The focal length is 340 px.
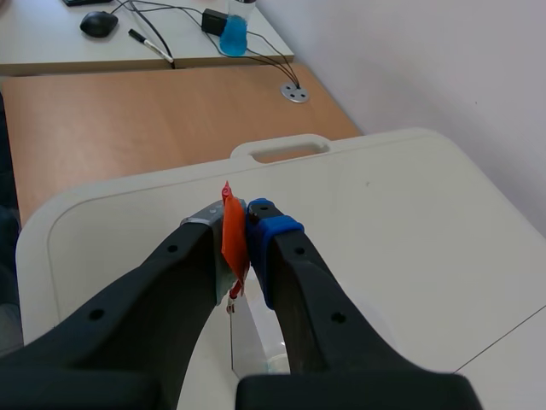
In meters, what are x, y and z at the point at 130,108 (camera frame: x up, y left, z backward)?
(0.191, 0.297, -0.664)

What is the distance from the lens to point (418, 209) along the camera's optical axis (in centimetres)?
39.5

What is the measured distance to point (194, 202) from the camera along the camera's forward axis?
1.023 ft

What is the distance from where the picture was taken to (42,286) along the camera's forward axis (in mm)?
242

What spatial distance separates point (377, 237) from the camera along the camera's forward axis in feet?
1.16

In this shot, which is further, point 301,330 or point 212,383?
point 212,383

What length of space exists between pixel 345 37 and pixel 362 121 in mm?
203

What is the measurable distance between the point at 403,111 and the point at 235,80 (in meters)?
0.40

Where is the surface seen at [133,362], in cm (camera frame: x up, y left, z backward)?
(-3.2, 2.9, -6.7)

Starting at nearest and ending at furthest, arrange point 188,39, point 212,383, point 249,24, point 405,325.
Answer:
1. point 212,383
2. point 405,325
3. point 188,39
4. point 249,24

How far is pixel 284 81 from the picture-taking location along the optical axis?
2.805ft

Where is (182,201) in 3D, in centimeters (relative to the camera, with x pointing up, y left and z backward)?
(0.2, 8.9, -30.8)

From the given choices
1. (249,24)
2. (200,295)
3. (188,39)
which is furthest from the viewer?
(249,24)

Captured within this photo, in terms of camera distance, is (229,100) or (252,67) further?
(252,67)

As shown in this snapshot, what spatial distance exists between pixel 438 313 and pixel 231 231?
287 mm

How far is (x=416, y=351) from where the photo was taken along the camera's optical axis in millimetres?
291

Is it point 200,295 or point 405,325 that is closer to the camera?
point 200,295

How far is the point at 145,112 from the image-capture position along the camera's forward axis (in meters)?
0.67

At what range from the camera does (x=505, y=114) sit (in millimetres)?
549

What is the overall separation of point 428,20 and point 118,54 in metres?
0.64

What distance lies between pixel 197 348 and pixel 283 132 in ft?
1.87

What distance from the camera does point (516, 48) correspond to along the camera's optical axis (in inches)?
20.21

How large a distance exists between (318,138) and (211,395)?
30.7 centimetres
